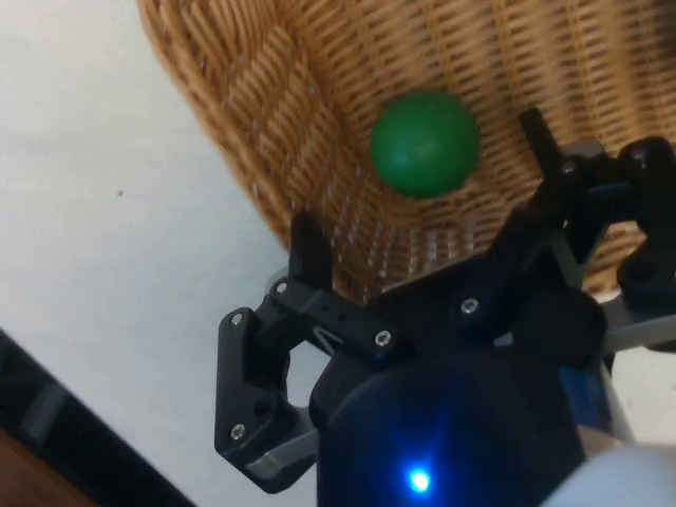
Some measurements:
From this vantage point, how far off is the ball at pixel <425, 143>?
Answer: 249 millimetres
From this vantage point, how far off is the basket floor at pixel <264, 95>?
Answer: 251 millimetres
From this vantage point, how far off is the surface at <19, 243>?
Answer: 400 millimetres
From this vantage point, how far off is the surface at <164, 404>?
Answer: 507 millimetres
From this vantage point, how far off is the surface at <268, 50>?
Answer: 253 millimetres
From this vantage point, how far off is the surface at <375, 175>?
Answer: 304 millimetres
